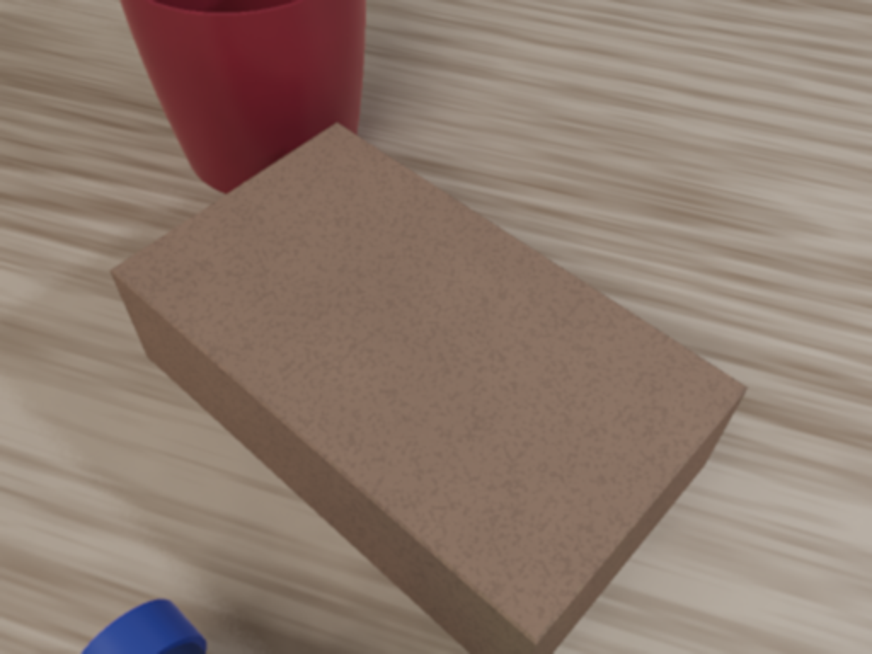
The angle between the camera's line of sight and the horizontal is 53°.
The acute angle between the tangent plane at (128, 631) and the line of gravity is 78°.
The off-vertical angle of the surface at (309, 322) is 90°.
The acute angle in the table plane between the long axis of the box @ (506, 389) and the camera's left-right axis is 42°.
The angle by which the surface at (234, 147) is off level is 83°.
